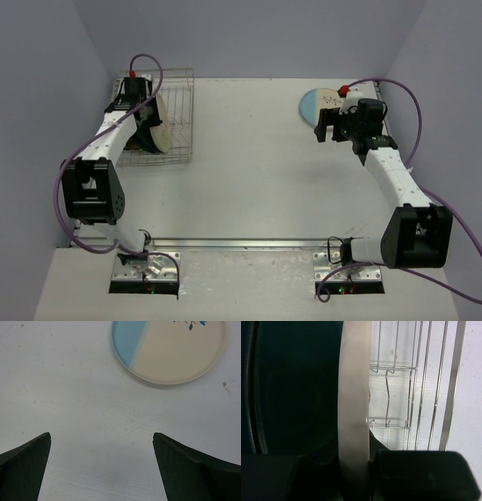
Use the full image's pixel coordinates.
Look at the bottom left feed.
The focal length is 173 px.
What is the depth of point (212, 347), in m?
0.323
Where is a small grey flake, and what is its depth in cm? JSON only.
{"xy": [225, 385], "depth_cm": 31.7}
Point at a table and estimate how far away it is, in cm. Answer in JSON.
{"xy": [48, 370], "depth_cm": 34.9}
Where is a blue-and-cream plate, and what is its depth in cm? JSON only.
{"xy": [171, 344], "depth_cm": 33.1}
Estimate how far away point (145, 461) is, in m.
0.309
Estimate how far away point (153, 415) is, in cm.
32.0
